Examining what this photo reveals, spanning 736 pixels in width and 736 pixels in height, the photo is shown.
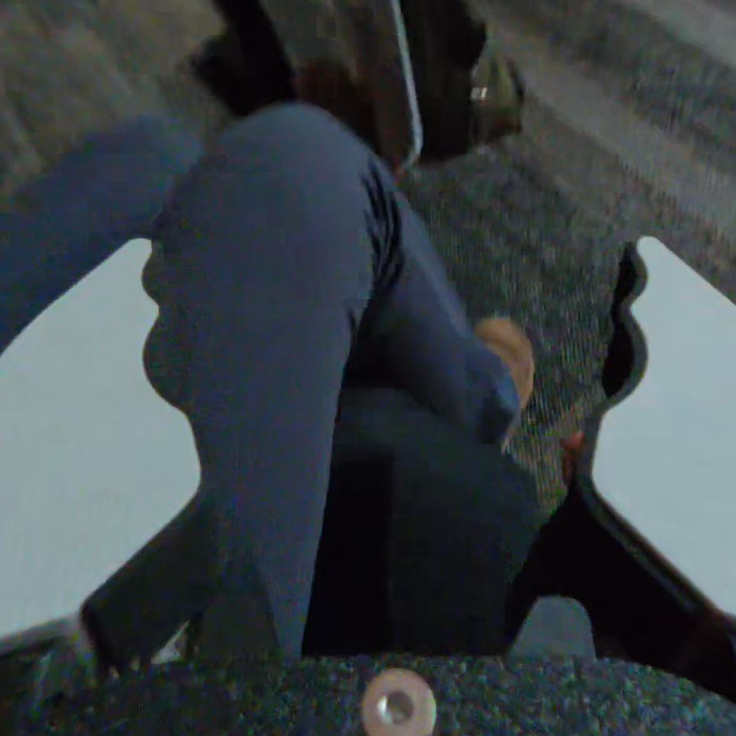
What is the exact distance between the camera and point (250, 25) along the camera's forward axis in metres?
0.84

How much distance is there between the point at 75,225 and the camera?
267 mm

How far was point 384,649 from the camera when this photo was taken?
0.730ft

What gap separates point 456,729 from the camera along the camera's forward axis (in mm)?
53

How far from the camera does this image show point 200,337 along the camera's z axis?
0.689 feet

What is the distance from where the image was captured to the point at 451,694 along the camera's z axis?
0.179 feet

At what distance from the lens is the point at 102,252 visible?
249 mm
